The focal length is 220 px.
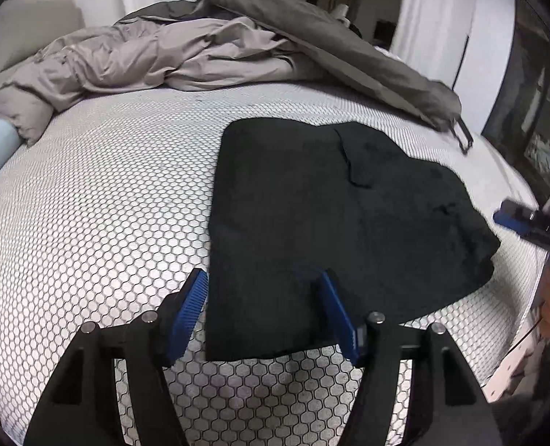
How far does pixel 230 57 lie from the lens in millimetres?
481

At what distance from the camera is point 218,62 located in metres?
0.476

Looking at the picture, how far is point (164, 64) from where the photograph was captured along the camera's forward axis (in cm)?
46.4

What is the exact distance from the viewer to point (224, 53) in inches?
18.78

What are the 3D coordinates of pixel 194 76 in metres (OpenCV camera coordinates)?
(-0.211, -0.393, 0.473)

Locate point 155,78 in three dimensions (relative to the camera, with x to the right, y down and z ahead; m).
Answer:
(-0.332, -0.412, 0.464)

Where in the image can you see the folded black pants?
(324, 211)

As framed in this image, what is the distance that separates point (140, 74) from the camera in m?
0.459

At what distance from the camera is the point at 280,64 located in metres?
0.508

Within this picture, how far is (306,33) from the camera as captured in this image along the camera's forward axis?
46.0cm

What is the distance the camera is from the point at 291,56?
0.511 meters
